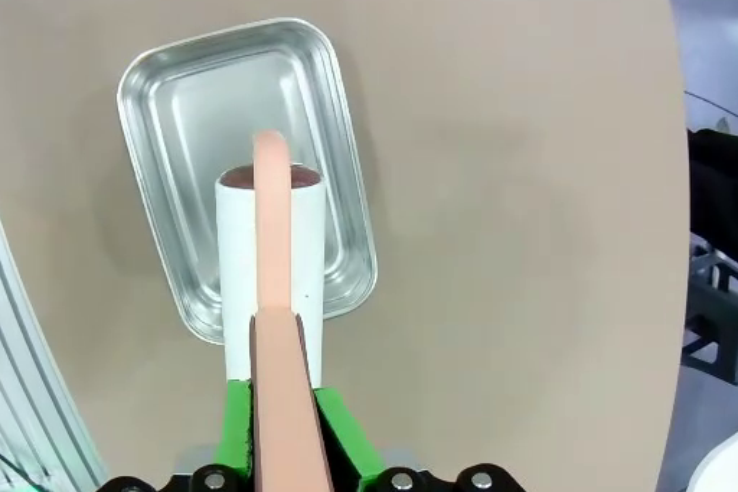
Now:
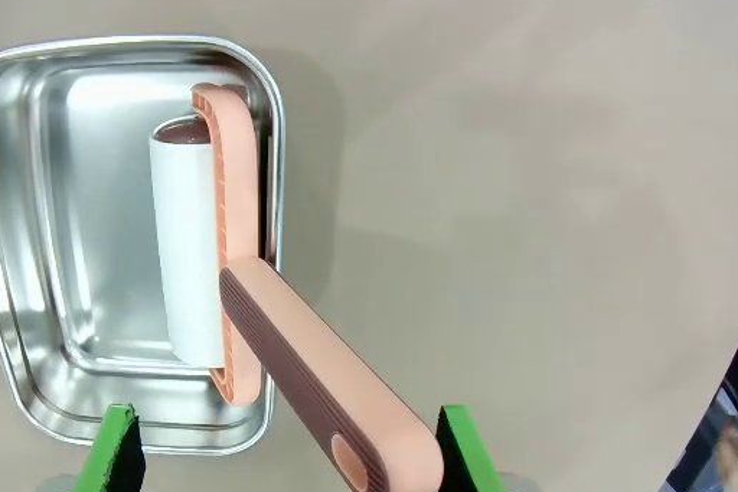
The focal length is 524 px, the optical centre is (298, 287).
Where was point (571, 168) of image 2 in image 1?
[508, 61]
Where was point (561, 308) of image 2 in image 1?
[541, 160]
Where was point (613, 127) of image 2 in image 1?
[525, 27]
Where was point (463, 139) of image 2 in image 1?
[434, 61]
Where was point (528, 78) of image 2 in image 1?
[460, 12]
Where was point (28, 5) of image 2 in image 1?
[128, 41]
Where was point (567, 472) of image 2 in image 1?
[603, 302]
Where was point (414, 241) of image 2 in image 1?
[427, 137]
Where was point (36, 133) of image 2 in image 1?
[158, 126]
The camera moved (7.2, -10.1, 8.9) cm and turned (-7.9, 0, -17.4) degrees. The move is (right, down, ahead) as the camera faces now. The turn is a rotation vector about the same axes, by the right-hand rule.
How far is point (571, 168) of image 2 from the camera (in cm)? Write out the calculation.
Match in image 1: (508, 61)
Lens distortion: too large to triangulate
Depth: about 23.8 cm
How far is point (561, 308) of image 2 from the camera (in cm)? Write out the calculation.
Match in image 1: (541, 160)
Lens distortion: too large to triangulate
Depth: about 27.7 cm
